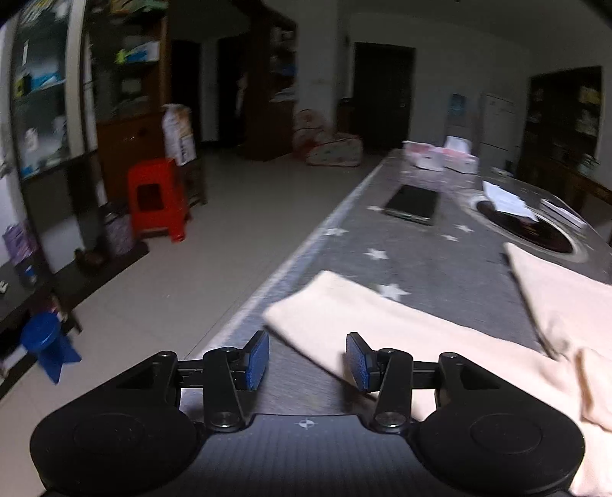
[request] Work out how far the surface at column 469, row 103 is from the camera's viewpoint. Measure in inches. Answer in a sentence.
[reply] The depth of the surface at column 469, row 103 is 136.3 in.
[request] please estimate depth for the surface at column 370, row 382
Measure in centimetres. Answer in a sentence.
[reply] In camera coordinates, the surface at column 370, row 382 has a depth of 9.7 cm.
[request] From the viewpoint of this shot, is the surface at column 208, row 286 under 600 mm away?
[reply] No.
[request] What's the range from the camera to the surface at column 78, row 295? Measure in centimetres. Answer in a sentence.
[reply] The camera is separated from the surface at column 78, row 295 by 108.5 cm.
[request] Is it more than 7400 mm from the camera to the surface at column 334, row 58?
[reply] No.
